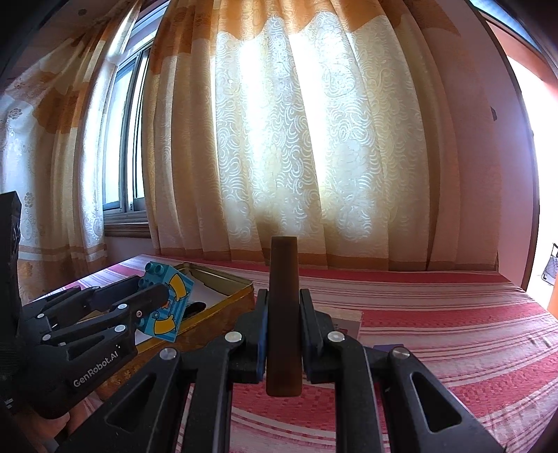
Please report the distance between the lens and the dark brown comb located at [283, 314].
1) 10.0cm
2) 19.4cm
1
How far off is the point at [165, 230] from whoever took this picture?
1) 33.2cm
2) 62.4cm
2
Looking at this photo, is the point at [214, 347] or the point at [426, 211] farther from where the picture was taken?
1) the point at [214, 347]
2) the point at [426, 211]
2
